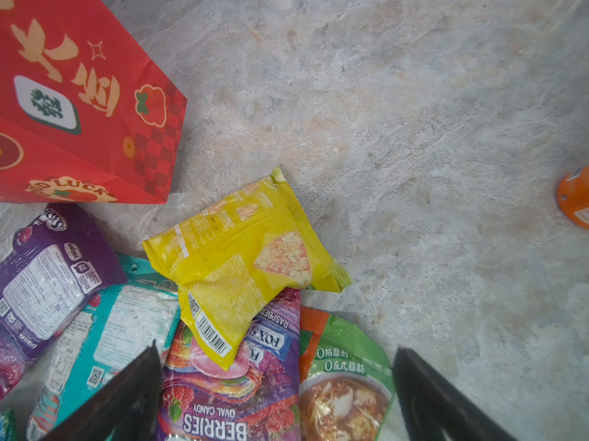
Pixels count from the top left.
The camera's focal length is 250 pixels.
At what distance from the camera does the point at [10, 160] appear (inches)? 5.3 inches
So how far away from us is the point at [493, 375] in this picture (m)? 0.203 metres
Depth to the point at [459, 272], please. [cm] 22.3 centimetres
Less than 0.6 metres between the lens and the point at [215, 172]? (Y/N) Y
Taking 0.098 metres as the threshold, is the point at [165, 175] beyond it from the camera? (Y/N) Y
